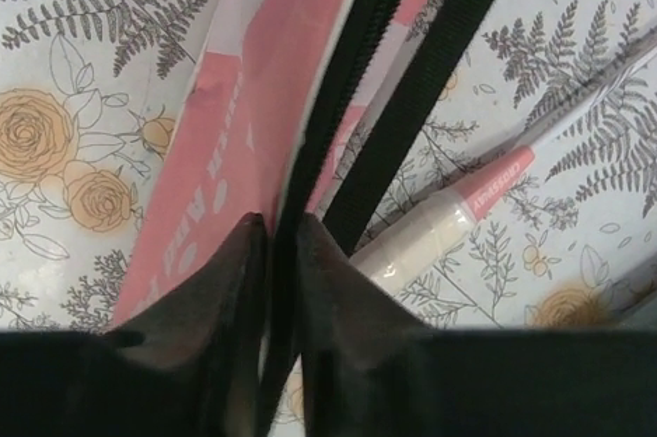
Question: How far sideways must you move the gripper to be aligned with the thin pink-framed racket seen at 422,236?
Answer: I'd say 6.5 cm right.

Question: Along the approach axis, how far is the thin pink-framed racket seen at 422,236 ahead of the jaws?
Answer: Looks like 6.6 cm.

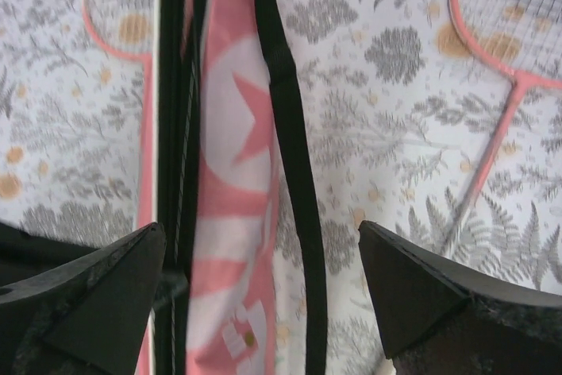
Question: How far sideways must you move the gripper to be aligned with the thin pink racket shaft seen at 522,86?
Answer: I'd say 23.8 cm right.

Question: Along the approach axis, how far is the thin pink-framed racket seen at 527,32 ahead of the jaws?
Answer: Looks like 24.3 cm.

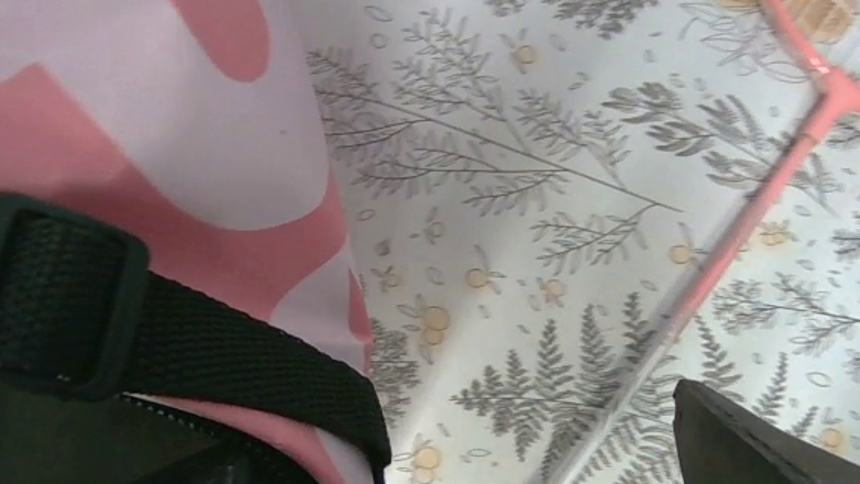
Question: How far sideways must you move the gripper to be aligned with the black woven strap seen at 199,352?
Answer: I'd say 4.3 cm left.

